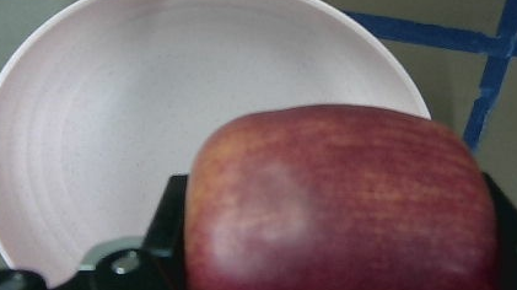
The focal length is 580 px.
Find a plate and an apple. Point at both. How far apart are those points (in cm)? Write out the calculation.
Plate: at (106, 105), depth ≈ 25.3 cm
Apple: at (340, 234), depth ≈ 10.8 cm
Offset across the image ≈ 9.1 cm
Depth offset = 25.3 - 10.8 = 14.5 cm
Distance = sqrt(offset across the image^2 + depth offset^2) = sqrt(9.1^2 + 14.5^2) = 17.1 cm
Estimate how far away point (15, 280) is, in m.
0.10
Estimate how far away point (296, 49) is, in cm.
24.0
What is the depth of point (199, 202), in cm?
12.1
